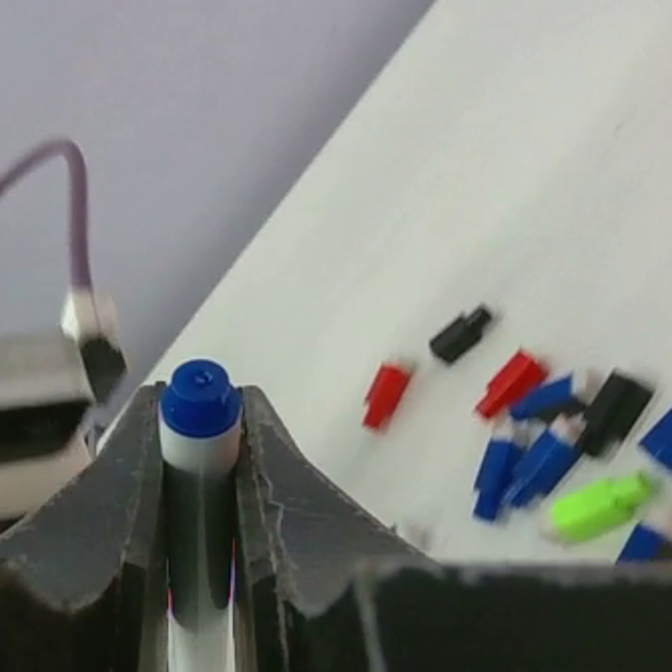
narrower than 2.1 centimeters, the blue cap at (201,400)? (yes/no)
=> yes
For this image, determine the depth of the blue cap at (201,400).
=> 11.0 centimeters
